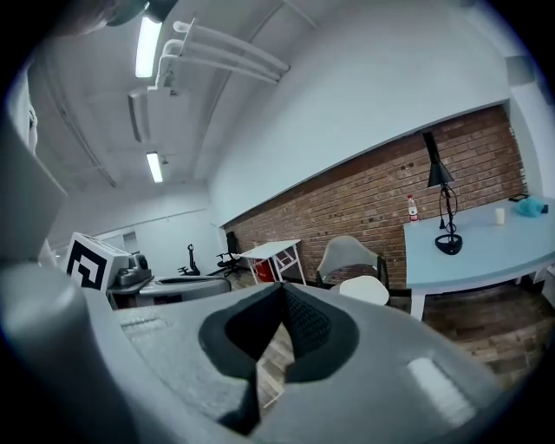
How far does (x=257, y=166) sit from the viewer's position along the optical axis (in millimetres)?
1851

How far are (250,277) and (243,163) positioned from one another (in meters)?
2.371

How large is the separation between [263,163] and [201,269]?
3421 millimetres

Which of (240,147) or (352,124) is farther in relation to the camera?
(240,147)

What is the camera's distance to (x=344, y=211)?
123.9 centimetres

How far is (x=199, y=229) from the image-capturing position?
11.784ft

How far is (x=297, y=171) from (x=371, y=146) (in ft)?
2.521

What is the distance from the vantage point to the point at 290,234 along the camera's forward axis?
6.149 feet

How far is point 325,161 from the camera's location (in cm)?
113.0

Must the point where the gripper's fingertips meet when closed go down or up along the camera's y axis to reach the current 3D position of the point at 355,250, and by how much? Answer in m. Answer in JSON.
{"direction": "down", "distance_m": 0.223}

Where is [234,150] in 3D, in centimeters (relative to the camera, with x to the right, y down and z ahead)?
(-84.3, -127.4, 225.3)

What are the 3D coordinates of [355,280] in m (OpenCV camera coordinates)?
(0.603, 0.499, 0.902)

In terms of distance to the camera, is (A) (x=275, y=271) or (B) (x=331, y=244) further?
(A) (x=275, y=271)

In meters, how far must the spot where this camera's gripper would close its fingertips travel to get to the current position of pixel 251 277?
3.004

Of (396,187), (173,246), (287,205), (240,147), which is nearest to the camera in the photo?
(396,187)

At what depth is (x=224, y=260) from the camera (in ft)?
10.163

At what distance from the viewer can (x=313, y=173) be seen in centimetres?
125.0

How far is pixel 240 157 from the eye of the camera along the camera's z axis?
2149mm

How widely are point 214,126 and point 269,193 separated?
181.2 cm

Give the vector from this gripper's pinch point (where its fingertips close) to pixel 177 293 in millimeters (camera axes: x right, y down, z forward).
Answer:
(-105, 30, 5)

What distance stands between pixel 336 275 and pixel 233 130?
2910 millimetres

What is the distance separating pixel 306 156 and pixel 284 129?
475 mm

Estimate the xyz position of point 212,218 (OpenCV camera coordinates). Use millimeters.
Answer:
(-2122, 36, 3882)

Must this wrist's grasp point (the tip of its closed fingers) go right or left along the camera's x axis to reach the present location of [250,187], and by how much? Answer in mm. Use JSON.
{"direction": "left", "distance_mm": 474}

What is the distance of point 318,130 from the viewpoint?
1.090 m

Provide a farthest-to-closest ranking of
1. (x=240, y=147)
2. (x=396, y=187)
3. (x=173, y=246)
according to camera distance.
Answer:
1. (x=173, y=246)
2. (x=240, y=147)
3. (x=396, y=187)
